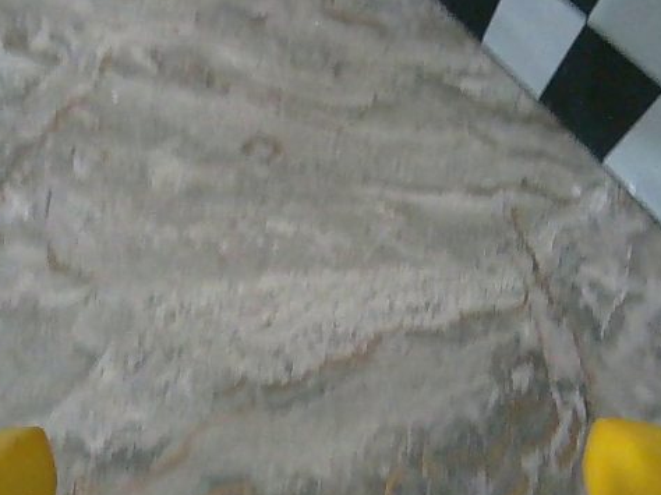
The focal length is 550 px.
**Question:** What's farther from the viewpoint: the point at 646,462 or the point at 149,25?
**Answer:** point at 149,25

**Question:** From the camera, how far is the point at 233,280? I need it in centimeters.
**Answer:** 17.5

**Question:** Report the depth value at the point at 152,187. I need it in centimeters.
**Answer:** 18.8

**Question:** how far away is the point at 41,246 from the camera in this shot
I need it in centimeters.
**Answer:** 17.1

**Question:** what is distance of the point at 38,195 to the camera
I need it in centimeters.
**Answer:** 18.0

